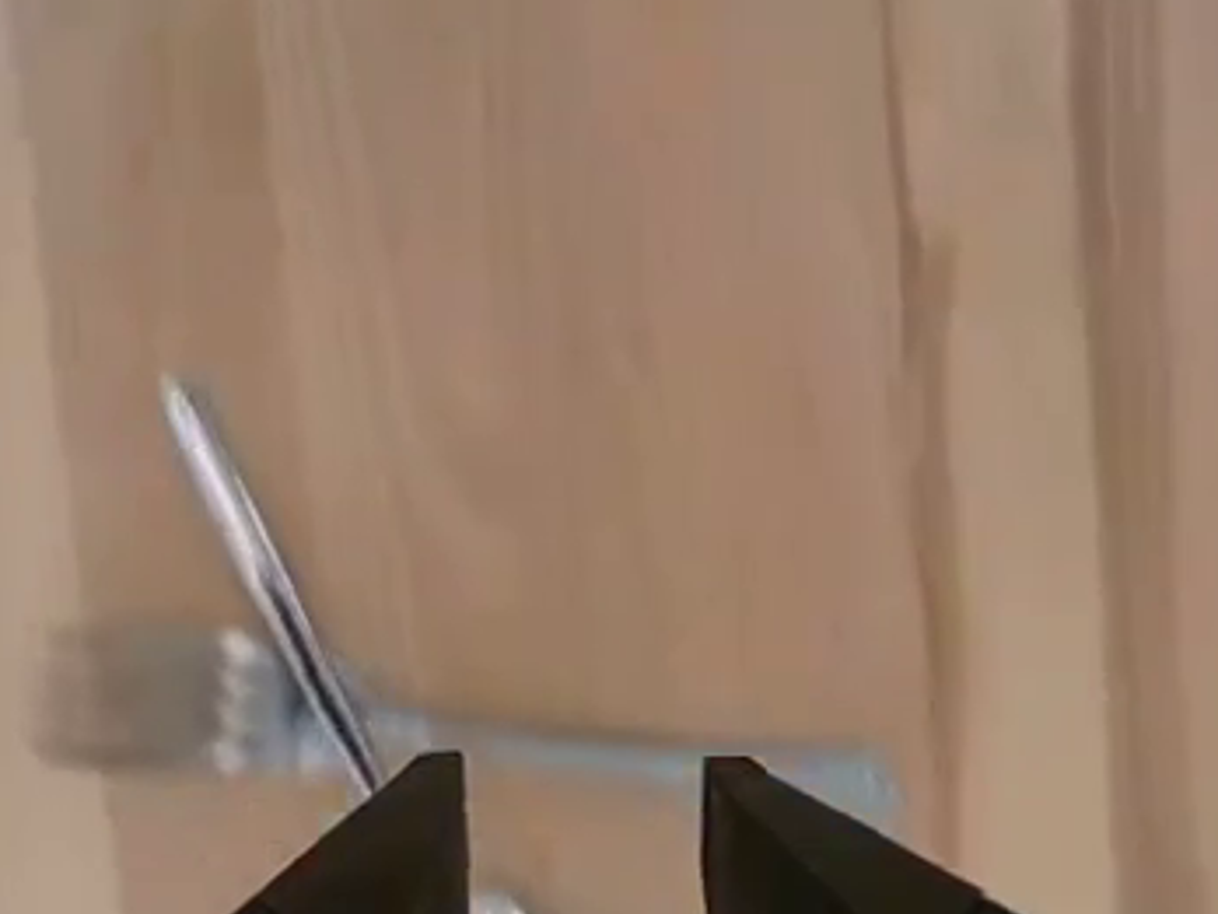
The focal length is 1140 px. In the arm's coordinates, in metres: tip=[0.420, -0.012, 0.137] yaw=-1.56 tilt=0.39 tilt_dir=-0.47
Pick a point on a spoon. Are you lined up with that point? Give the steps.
Spoon: pixel (295, 639)
Going straight down, the gripper lands at: (427, 702)
Offset right in the image ≈ -0.027 m
Offset up in the image ≈ 0.014 m
Image right, in the arm's axes = (cos(yaw), sin(yaw)) = (cos(-1.56), sin(-1.56)) = (0.011, -1.000)
Image up, in the arm's axes = (-sin(yaw), cos(yaw)) = (1.000, 0.011)
Move = offset right * image right + offset up * image up = -0.027 * (0.011, -1.000) + 0.014 * (1.000, 0.011) = (0.014, 0.027) m
Goal = tip + move = (0.420, -0.012) + (0.014, 0.027) = (0.434, 0.015) m
Length of the move = sqrt(0.014^2 + 0.027^2) = 0.030 m
Lined up (within 0.02 m)? 0.030 >= 0.02, so no
